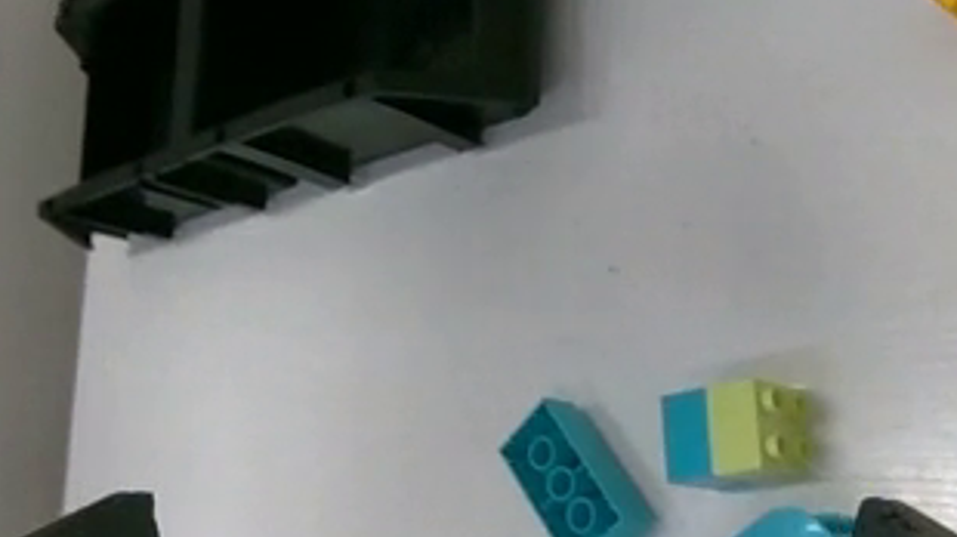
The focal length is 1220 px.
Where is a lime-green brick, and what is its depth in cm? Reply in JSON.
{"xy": [757, 421], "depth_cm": 40.4}
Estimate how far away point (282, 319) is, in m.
0.63
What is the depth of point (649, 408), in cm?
47.2
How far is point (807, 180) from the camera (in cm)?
44.1
